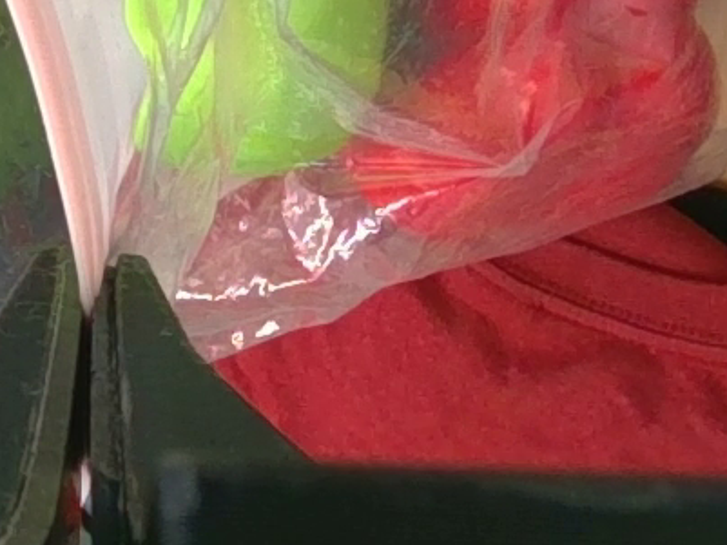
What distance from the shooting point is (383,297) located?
39.9 cm

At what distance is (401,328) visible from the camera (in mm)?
399

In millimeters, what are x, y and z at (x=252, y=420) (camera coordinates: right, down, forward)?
(-9, 12, 94)

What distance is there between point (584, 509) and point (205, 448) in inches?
2.08

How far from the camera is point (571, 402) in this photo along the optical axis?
378 mm

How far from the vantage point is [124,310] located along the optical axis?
0.12 metres

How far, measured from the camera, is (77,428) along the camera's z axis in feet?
0.32

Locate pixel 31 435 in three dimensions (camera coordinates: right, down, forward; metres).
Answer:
(-0.025, 0.012, 0.086)

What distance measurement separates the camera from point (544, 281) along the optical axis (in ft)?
1.24

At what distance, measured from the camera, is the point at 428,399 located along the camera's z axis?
40.3 cm

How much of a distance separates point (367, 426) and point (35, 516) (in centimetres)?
35.4

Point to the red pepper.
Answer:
[546,47]

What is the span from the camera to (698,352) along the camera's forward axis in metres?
0.36
